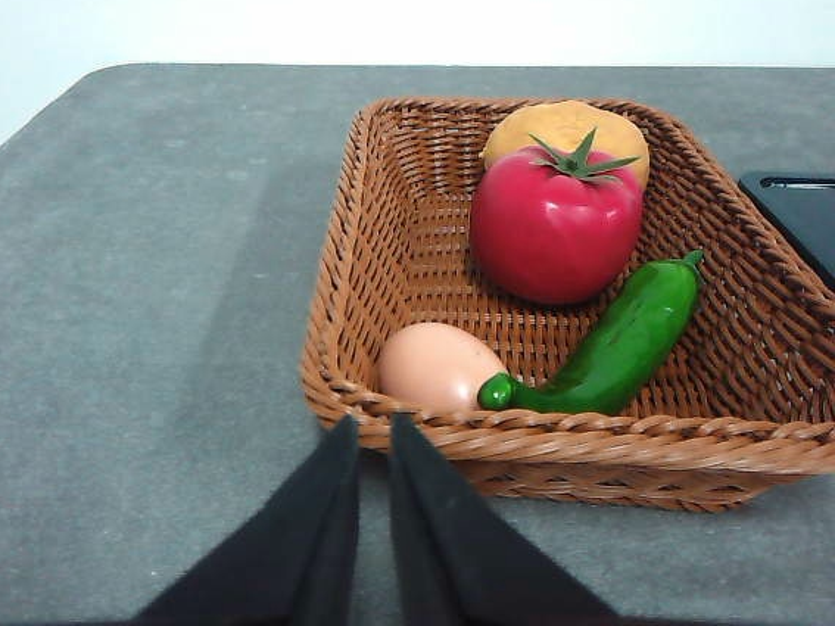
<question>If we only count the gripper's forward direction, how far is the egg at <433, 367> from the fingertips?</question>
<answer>108mm.</answer>
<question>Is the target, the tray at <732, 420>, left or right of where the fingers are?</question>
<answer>Hmm, right.</answer>
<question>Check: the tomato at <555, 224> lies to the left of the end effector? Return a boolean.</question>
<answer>false</answer>
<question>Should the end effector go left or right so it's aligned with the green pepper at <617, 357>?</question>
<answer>For the green pepper at <617, 357>, it's right.</answer>
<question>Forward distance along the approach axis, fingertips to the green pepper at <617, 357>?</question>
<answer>Something like 130mm.</answer>
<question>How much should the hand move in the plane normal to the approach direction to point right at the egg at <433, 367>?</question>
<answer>To line the gripper up with the egg at <433, 367> in its own frame, it should move 20mm right and 45mm down.</answer>
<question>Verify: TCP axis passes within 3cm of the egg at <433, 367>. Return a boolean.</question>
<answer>false</answer>
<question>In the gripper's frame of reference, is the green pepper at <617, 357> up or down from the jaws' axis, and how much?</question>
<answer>Go 52mm down.</answer>
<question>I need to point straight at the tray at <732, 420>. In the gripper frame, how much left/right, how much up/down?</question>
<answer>It's 103mm right and 37mm down in the gripper's frame.</answer>
